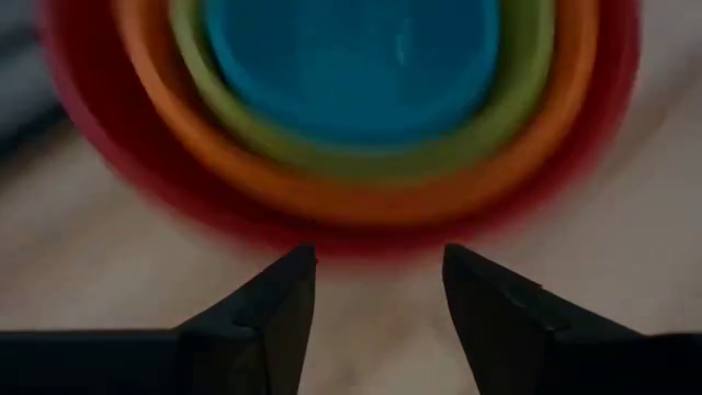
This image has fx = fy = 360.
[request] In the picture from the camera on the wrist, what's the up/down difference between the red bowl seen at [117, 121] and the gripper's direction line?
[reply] 0.037 m up
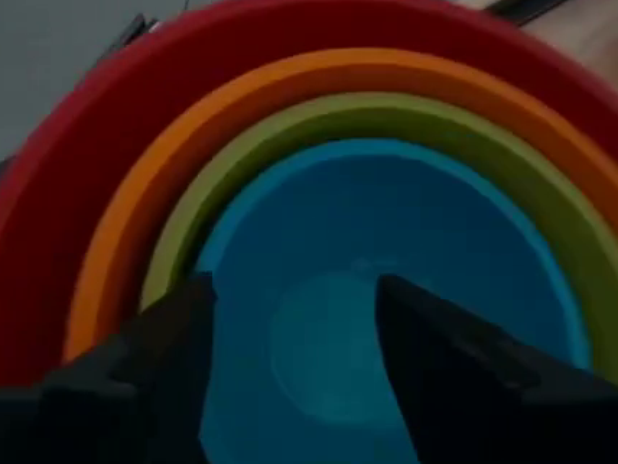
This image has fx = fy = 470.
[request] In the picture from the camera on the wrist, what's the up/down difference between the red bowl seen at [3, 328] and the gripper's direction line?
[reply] 0.013 m down
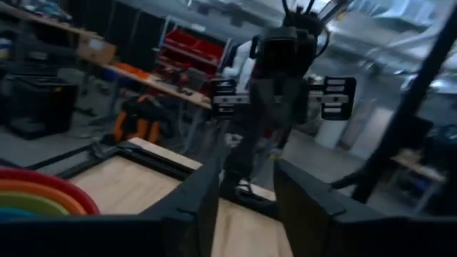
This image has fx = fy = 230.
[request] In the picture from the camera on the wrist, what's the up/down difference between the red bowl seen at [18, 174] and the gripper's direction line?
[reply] 0.123 m down
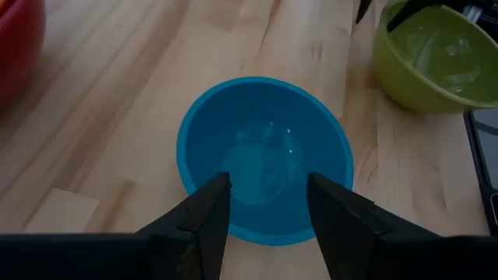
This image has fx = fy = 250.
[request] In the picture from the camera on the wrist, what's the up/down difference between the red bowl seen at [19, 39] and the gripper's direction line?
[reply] 0.064 m up
